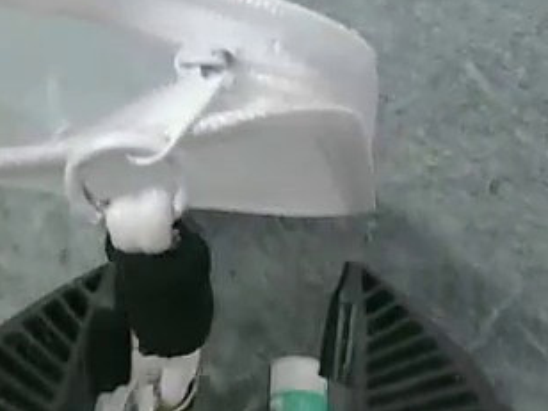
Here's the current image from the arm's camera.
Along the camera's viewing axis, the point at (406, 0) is 0.40 meters out.
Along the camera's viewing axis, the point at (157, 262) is 0.14 meters out.
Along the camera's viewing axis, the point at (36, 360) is 0.10 meters out.
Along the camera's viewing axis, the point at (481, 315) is 0.31 meters out.
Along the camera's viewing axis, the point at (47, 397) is 0.10 meters out.
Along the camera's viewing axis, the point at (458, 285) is 0.32 meters out.
